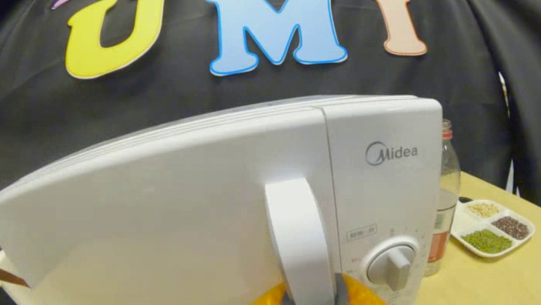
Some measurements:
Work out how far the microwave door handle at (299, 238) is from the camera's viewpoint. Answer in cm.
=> That's 9.2 cm.
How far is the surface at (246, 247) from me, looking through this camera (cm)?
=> The surface at (246, 247) sits about 12.2 cm away.
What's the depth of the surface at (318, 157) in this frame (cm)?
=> 11.3 cm.
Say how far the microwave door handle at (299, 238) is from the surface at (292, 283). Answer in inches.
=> It's about 1.0 in.
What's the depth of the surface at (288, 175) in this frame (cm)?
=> Roughly 11.4 cm.
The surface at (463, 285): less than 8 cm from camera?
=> no
